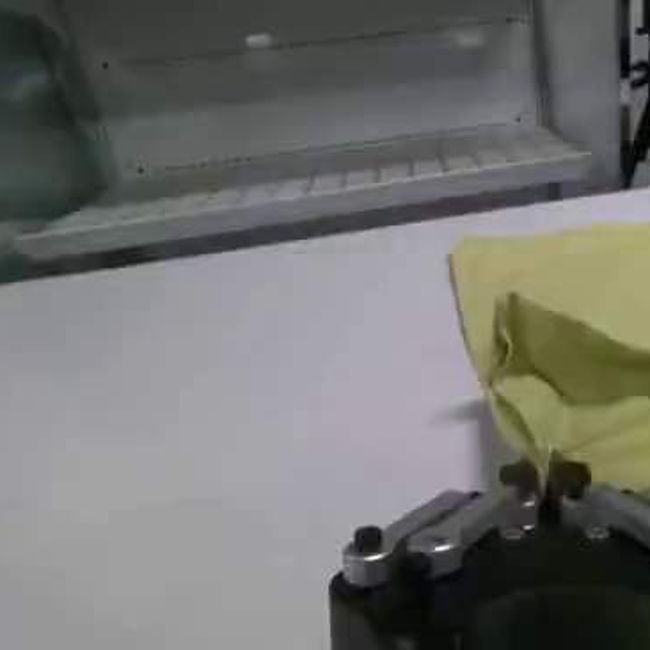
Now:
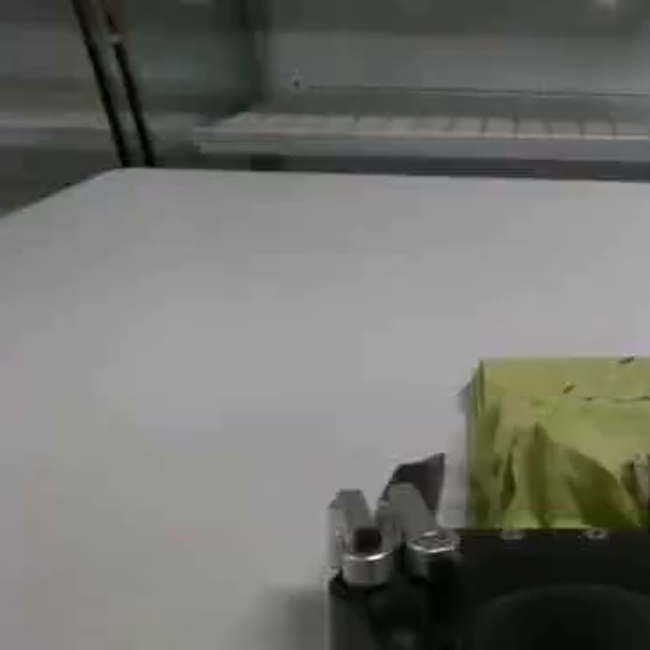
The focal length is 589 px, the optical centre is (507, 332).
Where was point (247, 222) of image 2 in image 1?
[44, 338]
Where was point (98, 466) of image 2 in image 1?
out of view
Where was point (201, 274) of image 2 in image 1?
out of view
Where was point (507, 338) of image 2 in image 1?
[339, 415]
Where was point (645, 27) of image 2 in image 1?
[490, 58]
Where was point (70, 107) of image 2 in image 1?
out of view
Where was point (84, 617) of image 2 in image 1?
out of view
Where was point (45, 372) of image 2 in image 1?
out of view
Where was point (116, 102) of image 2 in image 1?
out of view
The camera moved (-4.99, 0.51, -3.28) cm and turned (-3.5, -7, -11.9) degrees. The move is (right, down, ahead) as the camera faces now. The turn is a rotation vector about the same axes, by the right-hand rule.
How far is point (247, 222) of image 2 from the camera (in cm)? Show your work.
Same point in image 1: (44, 338)
Lens distortion: too large to triangulate
Depth by eye: about 44.8 cm
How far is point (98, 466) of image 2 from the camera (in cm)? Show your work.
Same point in image 1: out of view, so can't triangulate
Depth by eye: about 23.2 cm
